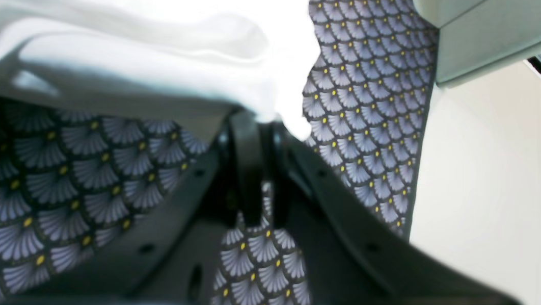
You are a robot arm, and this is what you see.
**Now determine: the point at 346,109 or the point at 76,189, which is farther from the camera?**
The point at 346,109.

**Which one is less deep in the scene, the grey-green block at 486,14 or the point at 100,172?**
The point at 100,172.

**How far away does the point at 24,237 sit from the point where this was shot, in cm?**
18.5 centimeters.

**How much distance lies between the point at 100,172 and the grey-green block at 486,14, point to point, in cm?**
49.5 centimeters.

